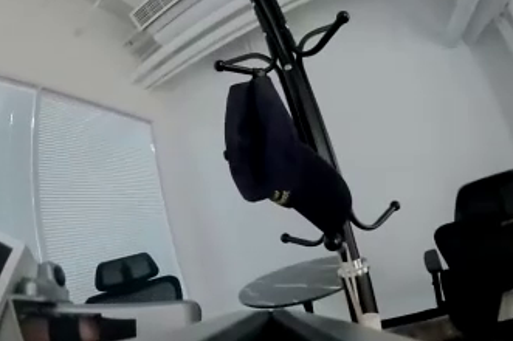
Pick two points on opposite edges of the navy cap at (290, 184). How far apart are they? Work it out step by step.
True size ≈ 29.2 cm
Opposite edges: (227, 98), (336, 247)
Size in the image = sqrt((336 - 227)^2 + (247 - 98)^2) = 185 px
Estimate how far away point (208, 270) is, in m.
2.160
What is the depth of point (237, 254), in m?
2.050
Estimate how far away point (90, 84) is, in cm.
163.6
